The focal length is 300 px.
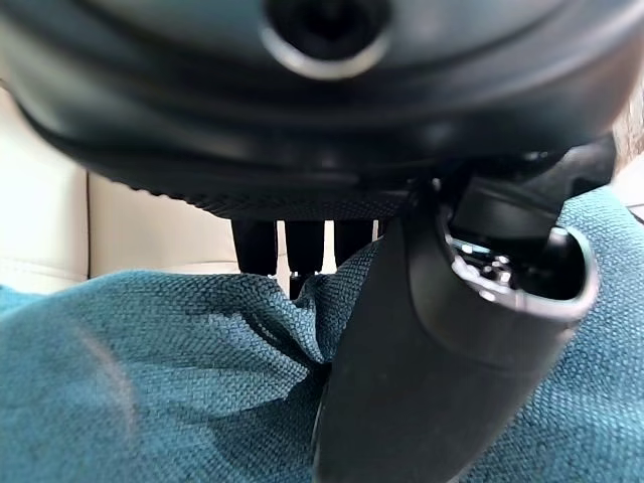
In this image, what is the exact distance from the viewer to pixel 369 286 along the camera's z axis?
71 mm

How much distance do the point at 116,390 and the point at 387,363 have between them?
0.082 m

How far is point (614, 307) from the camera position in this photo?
9.0cm

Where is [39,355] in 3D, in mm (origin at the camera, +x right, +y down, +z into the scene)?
(-94, 33, 96)

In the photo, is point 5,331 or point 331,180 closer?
point 331,180

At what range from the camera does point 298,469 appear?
0.078 metres

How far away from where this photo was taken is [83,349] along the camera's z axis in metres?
0.096

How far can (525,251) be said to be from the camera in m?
0.064

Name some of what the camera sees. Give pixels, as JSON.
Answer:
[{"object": "teal cloth", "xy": [151, 382]}]

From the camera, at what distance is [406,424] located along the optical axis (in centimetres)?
6.8

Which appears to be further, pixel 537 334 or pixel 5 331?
pixel 5 331

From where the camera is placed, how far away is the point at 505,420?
66 mm

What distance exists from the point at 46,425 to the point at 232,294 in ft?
0.228

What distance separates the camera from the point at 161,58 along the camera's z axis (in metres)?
0.045

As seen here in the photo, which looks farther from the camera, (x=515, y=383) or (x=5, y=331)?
(x=5, y=331)

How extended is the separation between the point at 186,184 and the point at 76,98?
2.1 centimetres

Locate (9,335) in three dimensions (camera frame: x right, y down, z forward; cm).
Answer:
(-10.9, 2.7, 10.0)
